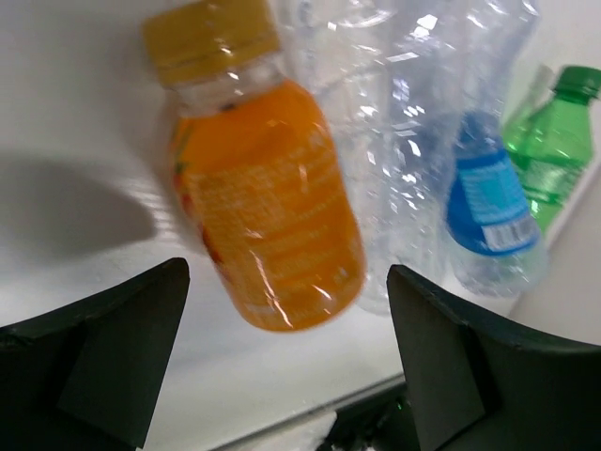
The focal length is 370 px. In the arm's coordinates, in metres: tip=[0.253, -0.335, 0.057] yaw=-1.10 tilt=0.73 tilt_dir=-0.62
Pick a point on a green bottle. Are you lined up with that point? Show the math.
Green bottle: at (549, 143)
Where the gripper would land if lowered vertically: (285, 270)
Gap right in the picture ≈ 0.240 m
Gap up in the picture ≈ 0.002 m
Picture right, in the arm's axes = (cos(yaw), sin(yaw)) = (cos(-1.10), sin(-1.10)) = (0.454, -0.891)
Picture up, in the arm's axes = (-sin(yaw), cos(yaw)) = (0.891, 0.454)
Move = gap right · picture right + gap up · picture up = 0.240 · (0.454, -0.891) + 0.002 · (0.891, 0.454) = (0.111, -0.213) m
Target = tip + move = (0.253, -0.335) + (0.111, -0.213) = (0.364, -0.548) m
Length of the move = √(0.111² + (-0.213)²) = 0.240 m
Lined up (within 0.02 m)? 0.240 ≥ 0.02, so no
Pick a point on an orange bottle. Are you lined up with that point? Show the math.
Orange bottle: at (259, 180)
Where the gripper would land if lowered vertically: (285, 270)
Gap right in the picture ≈ -0.014 m
Gap up in the picture ≈ 0.047 m
Picture right, in the arm's axes = (cos(yaw), sin(yaw)) = (cos(-1.10), sin(-1.10)) = (0.454, -0.891)
Picture up, in the arm's axes = (-sin(yaw), cos(yaw)) = (0.891, 0.454)
Move = gap right · picture right + gap up · picture up = -0.014 · (0.454, -0.891) + 0.047 · (0.891, 0.454) = (0.036, 0.034) m
Target = tip + move = (0.253, -0.335) + (0.036, 0.034) = (0.289, -0.301) m
Length of the move = √(0.036² + 0.034²) = 0.050 m
Lined up (within 0.02 m)? 0.050 ≥ 0.02, so no
